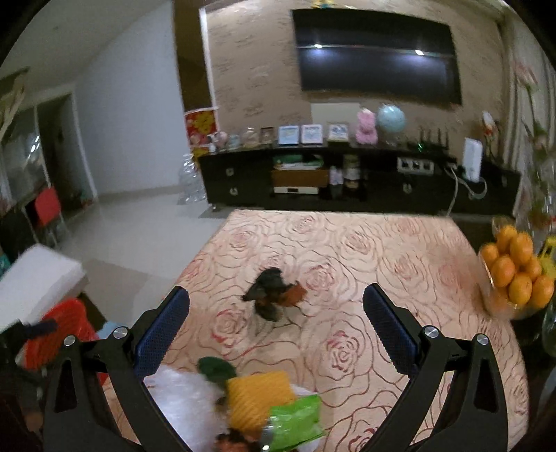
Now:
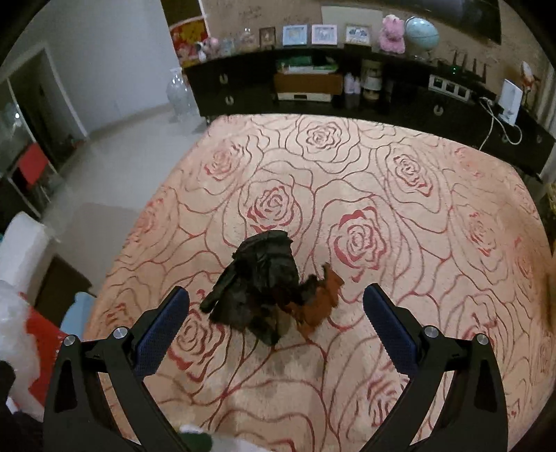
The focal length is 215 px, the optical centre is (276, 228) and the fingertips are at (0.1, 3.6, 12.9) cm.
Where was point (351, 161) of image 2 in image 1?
[319, 239]
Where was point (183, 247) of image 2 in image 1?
[221, 284]
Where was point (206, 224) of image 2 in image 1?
[235, 273]
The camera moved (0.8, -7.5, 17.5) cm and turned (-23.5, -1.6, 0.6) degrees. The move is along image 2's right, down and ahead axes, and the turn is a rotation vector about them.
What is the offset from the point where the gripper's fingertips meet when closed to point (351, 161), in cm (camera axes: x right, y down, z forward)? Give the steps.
Same point in image 1: (319, 239)
Lens distortion: too large to triangulate
Depth ≈ 25.3 cm
Right of the camera ≈ 9.7 cm
Down from the camera ≈ -8.5 cm
From the fingertips = (right, down, depth) − fingertips = (9.7, -8.5, 25.3) − (0.1, 3.6, 12.9) = (9.6, -12.1, 12.4) cm
Would the fingertips close on that exact spot? no
